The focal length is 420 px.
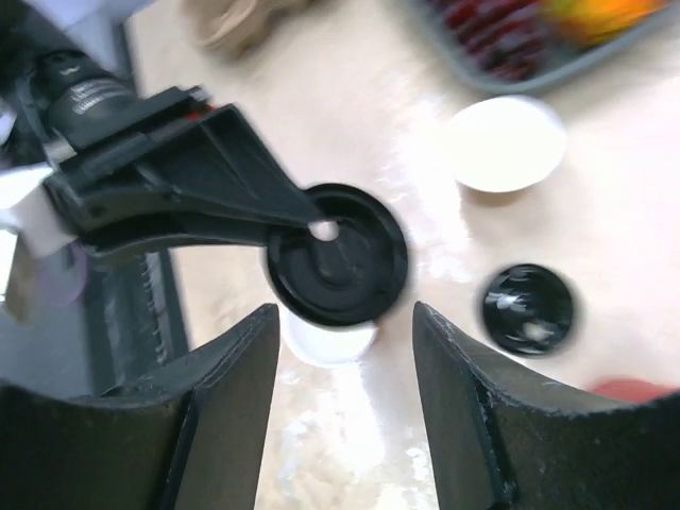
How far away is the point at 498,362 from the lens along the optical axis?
0.294 ft

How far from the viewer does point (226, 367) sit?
0.287 ft

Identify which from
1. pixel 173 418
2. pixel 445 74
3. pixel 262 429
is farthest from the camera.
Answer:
pixel 445 74

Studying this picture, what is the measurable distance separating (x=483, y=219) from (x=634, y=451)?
427mm

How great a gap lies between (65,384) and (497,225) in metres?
0.57

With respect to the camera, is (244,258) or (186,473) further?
(244,258)

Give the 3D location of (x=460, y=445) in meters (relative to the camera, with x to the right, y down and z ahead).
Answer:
(0.023, 0.038, 0.086)

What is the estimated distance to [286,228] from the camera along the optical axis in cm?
24.5

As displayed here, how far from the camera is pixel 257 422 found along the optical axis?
11.4 centimetres

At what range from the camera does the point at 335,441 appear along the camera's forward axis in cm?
44.2

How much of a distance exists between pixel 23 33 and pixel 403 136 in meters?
0.36

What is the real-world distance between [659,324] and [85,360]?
2.150ft

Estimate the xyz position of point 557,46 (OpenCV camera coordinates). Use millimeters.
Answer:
(217, -223, 429)

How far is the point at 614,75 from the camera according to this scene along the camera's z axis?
1.432ft

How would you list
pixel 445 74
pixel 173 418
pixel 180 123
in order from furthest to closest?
1. pixel 445 74
2. pixel 180 123
3. pixel 173 418

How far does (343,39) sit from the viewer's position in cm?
53.8

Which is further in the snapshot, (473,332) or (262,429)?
(473,332)

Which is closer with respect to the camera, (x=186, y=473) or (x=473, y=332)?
(x=186, y=473)

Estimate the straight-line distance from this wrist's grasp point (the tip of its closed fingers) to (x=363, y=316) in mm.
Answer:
88

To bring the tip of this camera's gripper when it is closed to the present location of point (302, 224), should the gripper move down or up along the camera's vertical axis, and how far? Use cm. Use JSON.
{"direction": "up", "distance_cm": 3.9}

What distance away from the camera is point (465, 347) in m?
0.10

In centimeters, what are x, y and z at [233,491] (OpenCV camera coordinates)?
(-2.5, 5.1, 9.1)

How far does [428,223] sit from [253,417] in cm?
37.7

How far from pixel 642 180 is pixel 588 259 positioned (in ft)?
0.32

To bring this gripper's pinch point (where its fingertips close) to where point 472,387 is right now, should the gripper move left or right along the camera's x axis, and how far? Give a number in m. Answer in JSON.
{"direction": "right", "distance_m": 0.025}

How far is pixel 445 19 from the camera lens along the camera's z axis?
0.44 meters

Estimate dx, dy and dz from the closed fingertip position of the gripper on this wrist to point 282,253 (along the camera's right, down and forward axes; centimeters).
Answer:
(-3.6, -2.2, 8.7)
